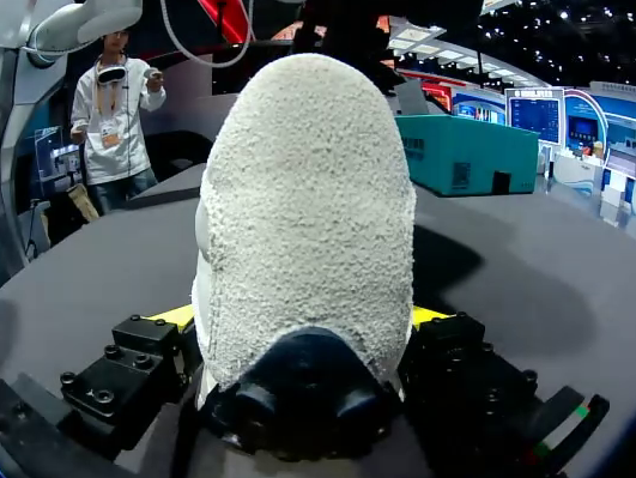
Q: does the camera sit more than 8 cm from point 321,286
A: No
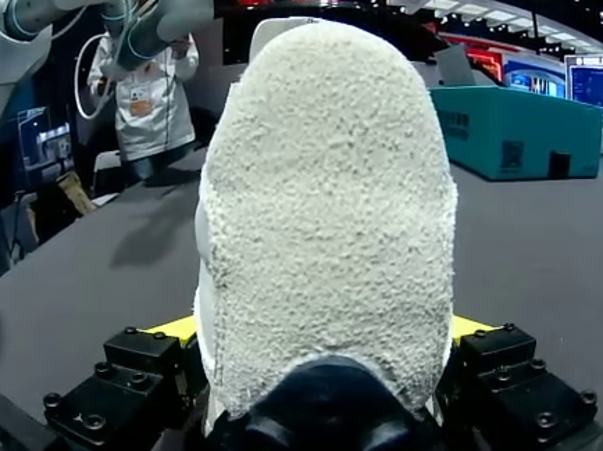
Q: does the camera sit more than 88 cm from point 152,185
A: No
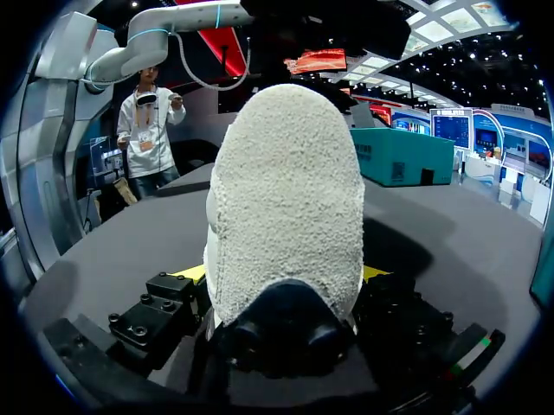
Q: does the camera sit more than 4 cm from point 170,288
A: Yes
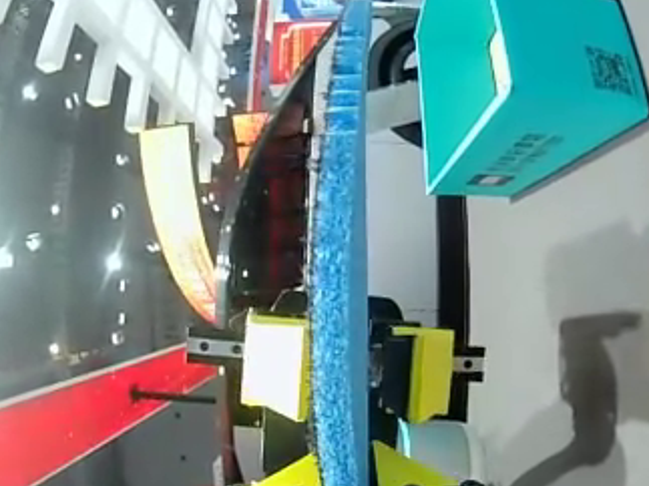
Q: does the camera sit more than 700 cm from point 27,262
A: No
